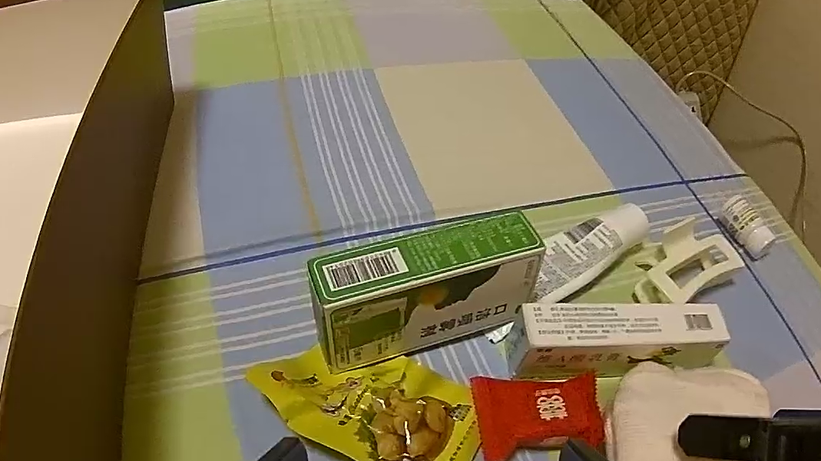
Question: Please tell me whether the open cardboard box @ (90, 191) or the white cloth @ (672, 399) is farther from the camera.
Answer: the white cloth

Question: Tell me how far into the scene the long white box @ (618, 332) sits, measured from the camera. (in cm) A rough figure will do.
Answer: 28 centimeters

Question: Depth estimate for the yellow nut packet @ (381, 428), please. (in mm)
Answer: 249 millimeters

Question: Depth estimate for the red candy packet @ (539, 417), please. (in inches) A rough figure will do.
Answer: 10 inches

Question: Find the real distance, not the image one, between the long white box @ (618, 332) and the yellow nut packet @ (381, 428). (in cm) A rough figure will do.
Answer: 13 centimeters

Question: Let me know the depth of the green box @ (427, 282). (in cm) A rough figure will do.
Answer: 25 centimeters

